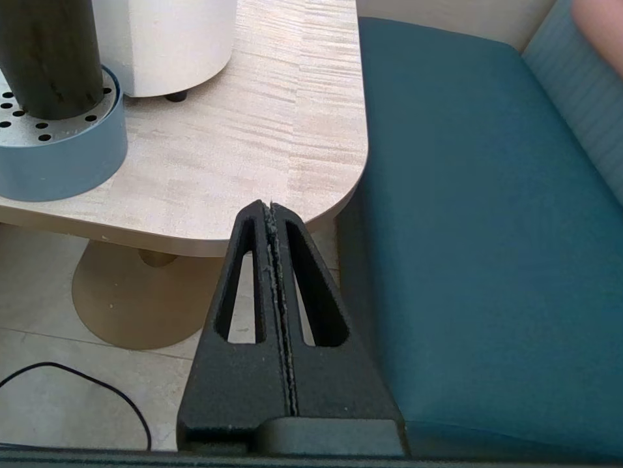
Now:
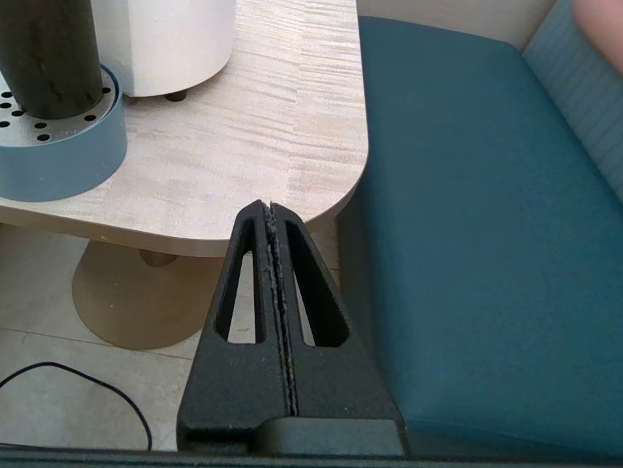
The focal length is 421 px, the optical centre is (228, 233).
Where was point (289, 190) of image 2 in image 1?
[289, 191]
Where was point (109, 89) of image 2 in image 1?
[109, 89]
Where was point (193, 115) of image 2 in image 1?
[193, 116]
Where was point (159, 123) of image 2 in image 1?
[159, 123]
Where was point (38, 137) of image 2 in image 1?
[39, 137]
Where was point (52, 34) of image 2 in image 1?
[53, 35]
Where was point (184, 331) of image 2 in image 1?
[183, 331]
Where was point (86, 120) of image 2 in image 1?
[87, 120]
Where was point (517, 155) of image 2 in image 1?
[516, 155]
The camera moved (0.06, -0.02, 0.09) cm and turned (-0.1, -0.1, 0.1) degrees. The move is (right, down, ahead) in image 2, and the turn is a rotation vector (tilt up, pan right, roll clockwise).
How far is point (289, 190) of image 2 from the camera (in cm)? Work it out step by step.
Match in image 1: (289, 191)
Lens distortion: small
Corrected for the turn = (289, 191) rotated by (0.1, 0.1, -0.1) degrees = (290, 190)
Shift in x = 290 − 289 = 1 px, too small to triangulate
Estimated depth ≈ 32.7 cm
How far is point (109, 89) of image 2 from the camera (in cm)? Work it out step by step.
Match in image 1: (109, 89)
Lens distortion: small
Corrected for the turn = (109, 89) rotated by (0.1, 0.1, -0.1) degrees = (109, 88)
Shift in y = 88 − 89 = -1 px, too small to triangulate
Estimated depth ≈ 31.0 cm
